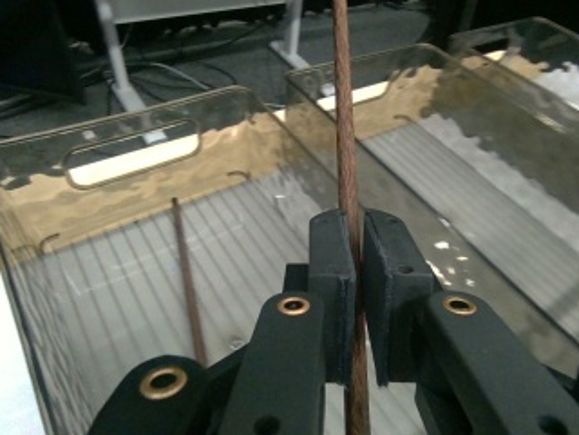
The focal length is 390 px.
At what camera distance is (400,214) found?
225 millimetres

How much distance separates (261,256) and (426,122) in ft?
0.744

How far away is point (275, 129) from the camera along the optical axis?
255mm

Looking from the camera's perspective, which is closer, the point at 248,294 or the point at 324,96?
the point at 248,294

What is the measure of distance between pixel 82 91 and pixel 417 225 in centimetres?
128.2

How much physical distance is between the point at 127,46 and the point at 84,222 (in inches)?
66.46

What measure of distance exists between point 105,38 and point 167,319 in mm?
1366

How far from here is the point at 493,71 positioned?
1.094ft

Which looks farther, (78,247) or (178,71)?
(178,71)

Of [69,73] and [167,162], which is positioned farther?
[69,73]

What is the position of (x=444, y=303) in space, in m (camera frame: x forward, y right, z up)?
(0.070, 0.028, -0.016)

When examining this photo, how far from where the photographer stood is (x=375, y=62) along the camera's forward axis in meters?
0.327

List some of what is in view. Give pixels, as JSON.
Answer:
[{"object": "brown chopstick", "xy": [346, 127]}]

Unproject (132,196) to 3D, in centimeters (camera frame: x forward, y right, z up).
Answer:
(27.2, -10.5, 1.4)

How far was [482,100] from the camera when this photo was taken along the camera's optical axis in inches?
12.58

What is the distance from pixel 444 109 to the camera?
36.0cm

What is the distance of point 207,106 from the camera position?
0.260 m

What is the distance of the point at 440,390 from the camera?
67 millimetres
